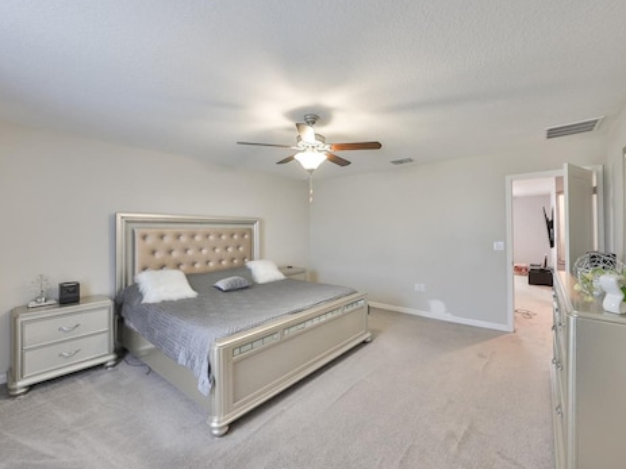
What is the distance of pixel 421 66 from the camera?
5.49 ft

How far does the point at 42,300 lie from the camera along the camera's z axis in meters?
2.70

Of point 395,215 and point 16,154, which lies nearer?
point 16,154

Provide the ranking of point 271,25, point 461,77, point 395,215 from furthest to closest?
1. point 395,215
2. point 461,77
3. point 271,25

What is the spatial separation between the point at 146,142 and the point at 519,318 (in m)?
5.25

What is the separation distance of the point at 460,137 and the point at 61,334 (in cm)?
415

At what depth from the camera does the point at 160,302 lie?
2806 millimetres

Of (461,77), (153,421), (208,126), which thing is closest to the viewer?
(461,77)

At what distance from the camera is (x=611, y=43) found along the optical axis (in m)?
1.43

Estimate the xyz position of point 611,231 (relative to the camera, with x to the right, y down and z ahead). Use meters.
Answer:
(2.79, -0.03, 2.59)

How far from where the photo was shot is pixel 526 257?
7.85 m

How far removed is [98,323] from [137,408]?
100 centimetres

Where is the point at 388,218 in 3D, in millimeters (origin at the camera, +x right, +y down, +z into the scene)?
(1217, -272, 4553)

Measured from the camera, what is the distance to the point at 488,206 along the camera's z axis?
11.9 feet

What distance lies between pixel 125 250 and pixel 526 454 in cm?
379

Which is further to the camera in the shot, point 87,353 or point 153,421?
point 87,353

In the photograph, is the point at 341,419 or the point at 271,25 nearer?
the point at 271,25

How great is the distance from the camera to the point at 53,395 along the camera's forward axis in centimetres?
246

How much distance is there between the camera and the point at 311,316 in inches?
104

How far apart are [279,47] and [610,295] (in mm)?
2008

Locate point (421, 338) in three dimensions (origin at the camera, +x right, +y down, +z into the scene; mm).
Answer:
(1290, 1212, 3426)

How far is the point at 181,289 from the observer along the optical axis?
303 cm

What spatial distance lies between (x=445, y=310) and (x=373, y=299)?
1124mm
